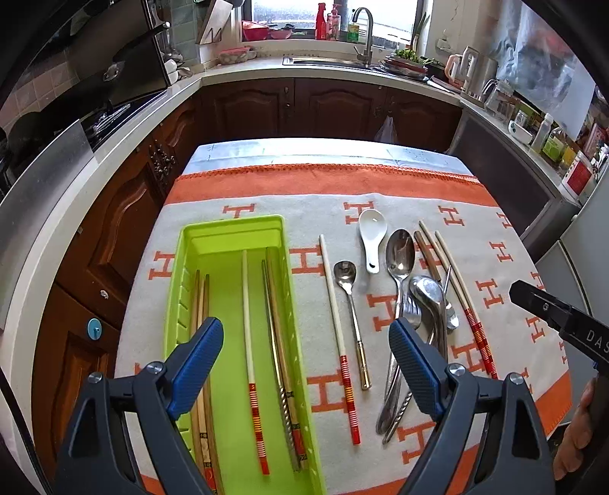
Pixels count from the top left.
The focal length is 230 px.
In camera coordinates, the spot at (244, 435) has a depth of 16.0 cm.
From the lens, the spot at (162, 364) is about 7.1 cm away.
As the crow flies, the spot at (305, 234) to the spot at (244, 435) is 23.8 cm.
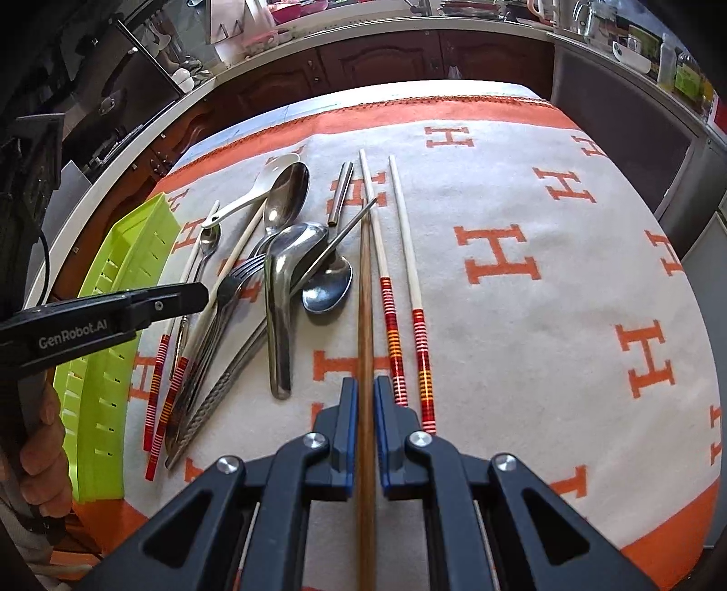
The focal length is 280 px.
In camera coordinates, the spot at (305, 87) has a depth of 65.0 cm.
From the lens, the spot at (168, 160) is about 49.4 cm away.
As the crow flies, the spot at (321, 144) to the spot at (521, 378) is 27.5 cm.
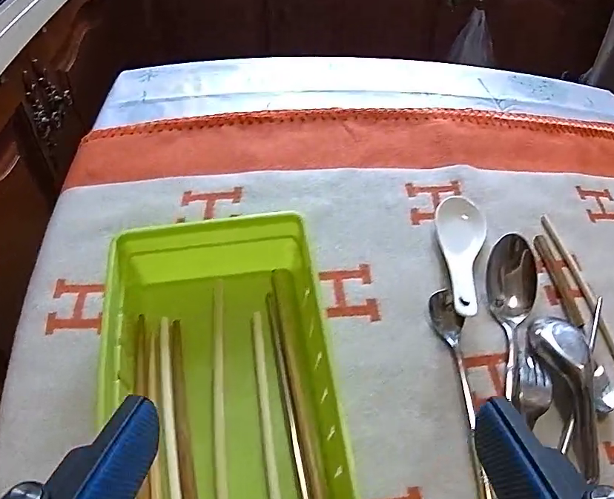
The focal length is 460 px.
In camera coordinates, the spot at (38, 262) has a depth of 30.1 cm.
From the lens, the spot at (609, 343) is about 26.8 cm away.
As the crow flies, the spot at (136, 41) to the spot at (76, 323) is 79.8 cm.
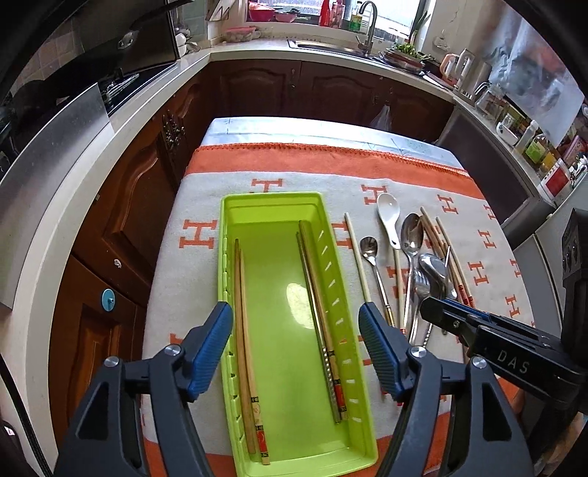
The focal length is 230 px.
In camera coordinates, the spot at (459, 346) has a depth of 22.2 cm.
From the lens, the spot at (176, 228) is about 27.0 cm away.
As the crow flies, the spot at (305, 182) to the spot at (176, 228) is 19.9 cm.
